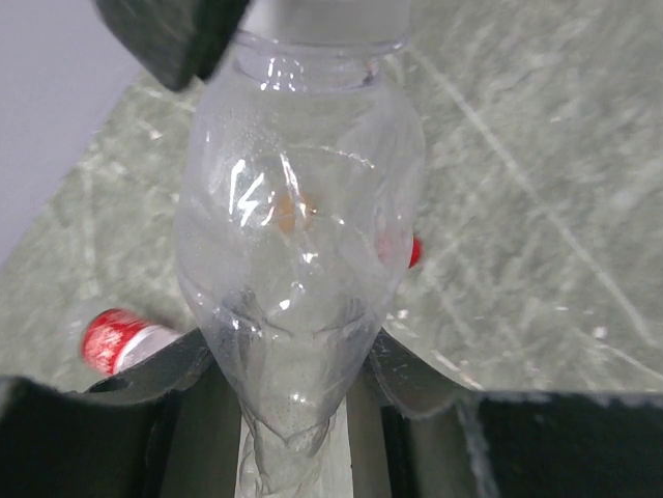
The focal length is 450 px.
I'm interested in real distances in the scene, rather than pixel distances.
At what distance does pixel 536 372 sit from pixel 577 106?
21.5cm

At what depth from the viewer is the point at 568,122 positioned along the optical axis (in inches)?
14.39

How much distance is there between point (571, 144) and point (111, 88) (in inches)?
20.23

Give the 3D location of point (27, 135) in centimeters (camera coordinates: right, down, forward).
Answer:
(-35.1, -13.1, 50.3)

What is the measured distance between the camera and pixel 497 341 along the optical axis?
1.129 feet

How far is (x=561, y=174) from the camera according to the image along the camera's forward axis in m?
0.36

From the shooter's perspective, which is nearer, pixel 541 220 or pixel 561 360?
pixel 561 360

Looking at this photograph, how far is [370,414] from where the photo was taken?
0.261 ft

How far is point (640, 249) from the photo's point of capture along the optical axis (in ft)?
1.07

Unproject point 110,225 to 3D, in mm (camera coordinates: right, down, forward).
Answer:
(-257, -27, 509)

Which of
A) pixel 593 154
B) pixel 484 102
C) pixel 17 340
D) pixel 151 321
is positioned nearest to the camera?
pixel 593 154

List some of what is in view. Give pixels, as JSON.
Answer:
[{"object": "small clear bottle", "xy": [295, 208]}, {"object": "red label band", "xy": [114, 338]}]

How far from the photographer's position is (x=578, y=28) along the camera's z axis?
0.38 metres

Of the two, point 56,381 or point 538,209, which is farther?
point 56,381

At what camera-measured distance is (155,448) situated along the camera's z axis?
0.06 m

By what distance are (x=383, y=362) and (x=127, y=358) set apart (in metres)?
0.36

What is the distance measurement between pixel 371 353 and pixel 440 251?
290 mm

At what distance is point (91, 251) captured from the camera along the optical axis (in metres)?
0.51
